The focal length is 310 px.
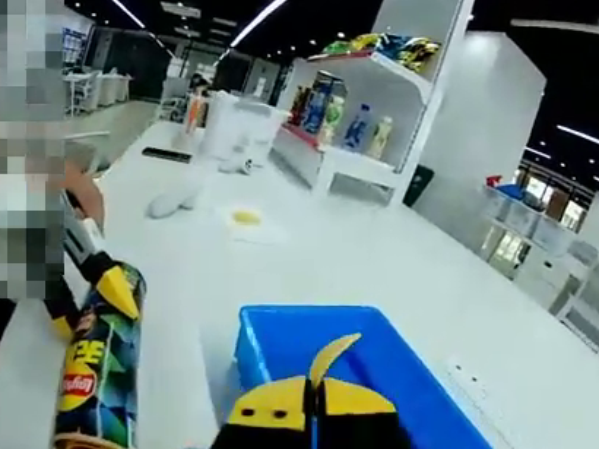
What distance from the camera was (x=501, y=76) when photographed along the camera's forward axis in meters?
2.26

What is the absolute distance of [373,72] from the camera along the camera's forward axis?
3.589 ft

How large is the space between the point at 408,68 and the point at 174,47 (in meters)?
6.74

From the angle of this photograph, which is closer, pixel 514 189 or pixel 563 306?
pixel 563 306

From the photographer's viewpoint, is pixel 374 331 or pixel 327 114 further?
pixel 327 114

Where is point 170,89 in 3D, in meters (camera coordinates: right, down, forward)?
(-2.855, -2.920, 5.877)

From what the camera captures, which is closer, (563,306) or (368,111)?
(368,111)

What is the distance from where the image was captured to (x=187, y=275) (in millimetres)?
426

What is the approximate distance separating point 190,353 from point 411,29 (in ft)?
4.92

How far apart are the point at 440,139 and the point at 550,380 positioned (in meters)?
2.68

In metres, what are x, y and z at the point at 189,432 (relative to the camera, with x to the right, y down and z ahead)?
(-0.100, 0.179, 0.212)

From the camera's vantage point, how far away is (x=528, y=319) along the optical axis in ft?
2.00

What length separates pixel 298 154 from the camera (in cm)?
121.8

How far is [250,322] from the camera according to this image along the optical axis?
28.8 centimetres

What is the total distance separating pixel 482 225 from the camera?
2428 mm

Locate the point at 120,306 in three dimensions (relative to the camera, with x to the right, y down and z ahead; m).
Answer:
(-0.160, 0.071, 0.234)

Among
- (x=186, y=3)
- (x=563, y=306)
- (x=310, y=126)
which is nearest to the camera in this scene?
(x=310, y=126)

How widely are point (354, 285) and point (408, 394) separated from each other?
0.919ft

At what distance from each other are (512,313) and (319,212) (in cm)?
59.6

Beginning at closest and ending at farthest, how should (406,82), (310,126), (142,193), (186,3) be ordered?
(142,193) < (406,82) < (310,126) < (186,3)

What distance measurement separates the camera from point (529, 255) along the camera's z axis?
1840mm

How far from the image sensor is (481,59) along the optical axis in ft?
7.47

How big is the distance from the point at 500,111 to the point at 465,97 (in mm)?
418
